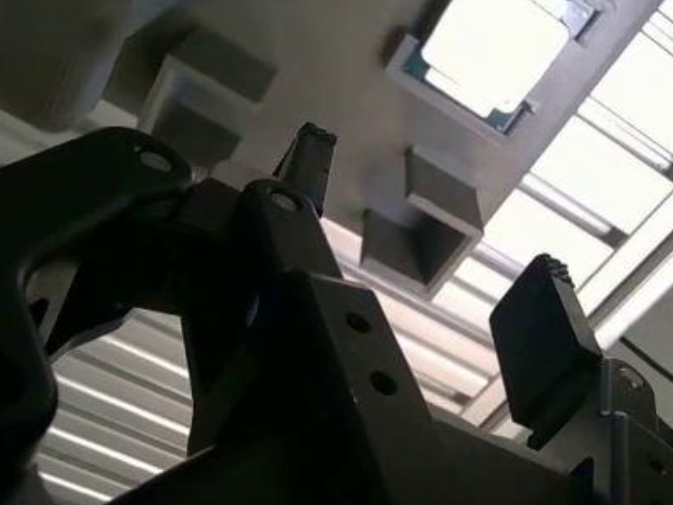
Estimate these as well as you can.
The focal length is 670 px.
I need to know which is nearer the camera, the point at (604, 170) or the point at (379, 361). point at (379, 361)
I need to know which is nearer the camera, the point at (471, 261) or the point at (635, 499). point at (635, 499)
Is the gap between the camera and the point at (433, 292) smaller than 120 millimeters? (yes/no) No.
What's the depth to the point at (525, 165), in millimetres? 268
Roughly how far is the point at (344, 88) from the point at (471, 261) in the actual scene, in millimetres? 101
